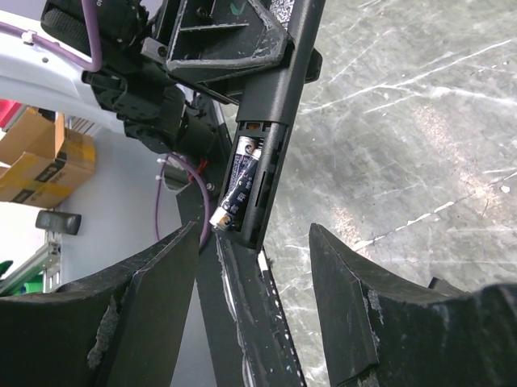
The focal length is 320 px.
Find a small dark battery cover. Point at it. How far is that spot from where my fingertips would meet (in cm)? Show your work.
Where the fingertips would meet: at (252, 231), depth: about 14.9 cm
Small dark battery cover: at (51, 221), depth: about 73.1 cm
Ahead = object depth - fingertip depth = 73.1 - 14.9 = 58.2 cm
Right of the fingertips: about -48.9 cm
Down from the fingertips: about 5.1 cm
Distance = sqrt(ahead^2 + right^2 + down^2) = sqrt(58.2^2 + (-48.9)^2 + 5.1^2) = 76.2 cm
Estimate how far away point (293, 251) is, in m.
0.384
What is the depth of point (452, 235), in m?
0.295
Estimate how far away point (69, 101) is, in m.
0.356
